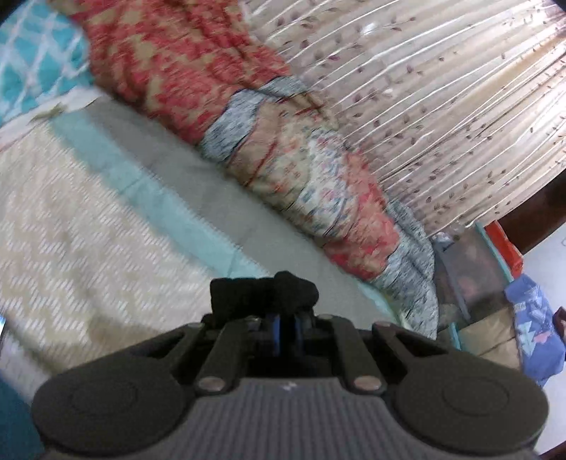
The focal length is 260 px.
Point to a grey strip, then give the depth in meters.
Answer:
(248, 219), 0.543 meters

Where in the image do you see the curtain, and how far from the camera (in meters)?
[442, 88], 0.933 meters

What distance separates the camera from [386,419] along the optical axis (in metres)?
0.046

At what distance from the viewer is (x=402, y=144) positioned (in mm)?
1144

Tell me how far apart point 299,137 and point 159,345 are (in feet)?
2.279

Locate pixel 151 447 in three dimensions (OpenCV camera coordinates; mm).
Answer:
(-27, 39, 35)

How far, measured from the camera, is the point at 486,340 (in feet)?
2.749

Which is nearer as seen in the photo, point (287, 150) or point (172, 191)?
point (172, 191)

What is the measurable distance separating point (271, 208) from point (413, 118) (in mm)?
911

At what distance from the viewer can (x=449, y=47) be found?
79.3cm

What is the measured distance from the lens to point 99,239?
273 millimetres

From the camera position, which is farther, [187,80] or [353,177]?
[353,177]

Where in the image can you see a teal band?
(170,212)

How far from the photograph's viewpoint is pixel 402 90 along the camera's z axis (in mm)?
965

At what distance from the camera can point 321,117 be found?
2.568ft

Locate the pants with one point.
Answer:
(262,292)

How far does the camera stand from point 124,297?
0.264 metres

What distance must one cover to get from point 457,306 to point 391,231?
664 mm

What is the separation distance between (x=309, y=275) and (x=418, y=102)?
0.993 meters

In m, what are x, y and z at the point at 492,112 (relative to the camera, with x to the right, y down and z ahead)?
(1.059, -0.691, 0.949)

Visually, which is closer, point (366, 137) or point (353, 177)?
point (353, 177)
